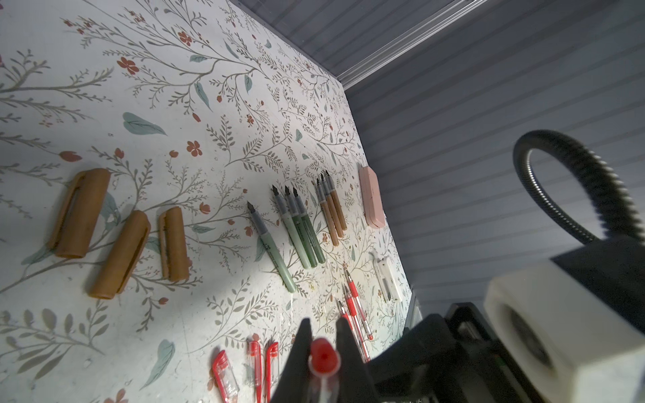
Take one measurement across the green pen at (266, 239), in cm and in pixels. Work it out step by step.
Actual span: about 12.1 cm
Edge pixels: (248, 202), (293, 292)
Span in pixels = sqrt((293 - 248)^2 + (292 - 202)^2) = 101 px
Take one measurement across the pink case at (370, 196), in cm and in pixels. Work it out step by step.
Actual span: about 16.6 cm
Edge pixels: (365, 166), (377, 228)
Span in pixels = sqrt((377 - 365)^2 + (228 - 166)^2) = 63 px
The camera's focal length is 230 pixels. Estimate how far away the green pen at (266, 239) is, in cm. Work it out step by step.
Depth = focal length * actual span / span in pixels = 230 * 12.1 / 101 = 27.6 cm
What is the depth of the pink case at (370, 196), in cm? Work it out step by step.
Depth = focal length * actual span / span in pixels = 230 * 16.6 / 63 = 60.6 cm
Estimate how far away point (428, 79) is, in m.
0.692
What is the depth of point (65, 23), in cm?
17.0
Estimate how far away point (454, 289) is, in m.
0.743
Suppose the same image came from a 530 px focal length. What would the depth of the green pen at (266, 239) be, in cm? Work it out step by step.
Depth = focal length * actual span / span in pixels = 530 * 12.1 / 101 = 63.5 cm
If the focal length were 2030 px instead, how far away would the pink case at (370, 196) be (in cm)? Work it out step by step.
Depth = focal length * actual span / span in pixels = 2030 * 16.6 / 63 = 534.9 cm
